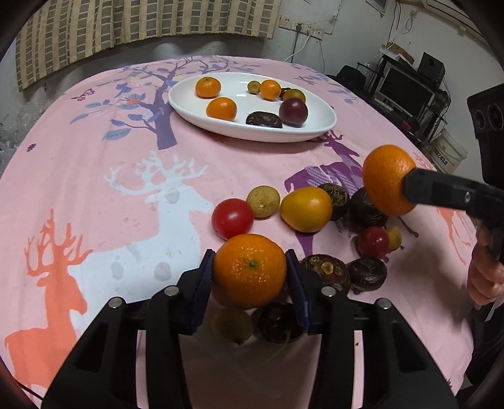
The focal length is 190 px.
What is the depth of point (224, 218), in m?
0.129
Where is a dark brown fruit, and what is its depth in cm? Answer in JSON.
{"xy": [264, 120], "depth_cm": 20.7}
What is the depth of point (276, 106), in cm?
29.8
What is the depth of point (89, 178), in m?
0.151
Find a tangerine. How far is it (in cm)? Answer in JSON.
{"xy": [249, 270], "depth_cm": 9.6}
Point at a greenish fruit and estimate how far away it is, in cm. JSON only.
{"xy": [263, 201], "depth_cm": 14.7}
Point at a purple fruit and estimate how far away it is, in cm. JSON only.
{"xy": [292, 111], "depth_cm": 23.3}
